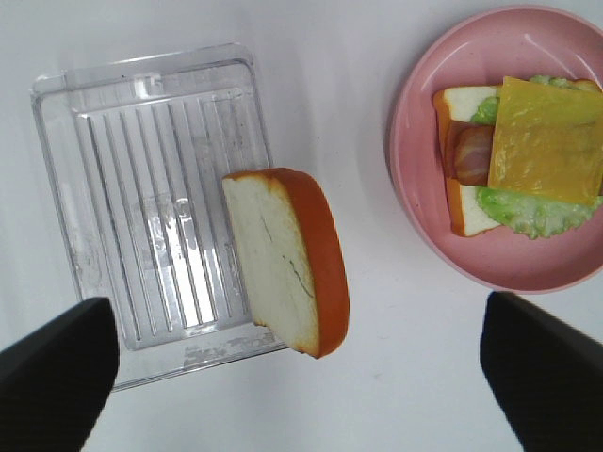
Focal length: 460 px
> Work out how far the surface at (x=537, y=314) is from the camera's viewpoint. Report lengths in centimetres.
Approximately 10.3 cm.
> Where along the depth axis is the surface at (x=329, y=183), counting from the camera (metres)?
Approximately 0.351 m.
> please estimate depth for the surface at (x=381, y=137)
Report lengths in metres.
Approximately 0.355 m.
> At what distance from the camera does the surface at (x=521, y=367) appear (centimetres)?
Approximately 10.4 cm.
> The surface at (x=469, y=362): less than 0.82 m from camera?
Yes.
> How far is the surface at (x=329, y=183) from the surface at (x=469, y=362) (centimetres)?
Approximately 18.1 cm.
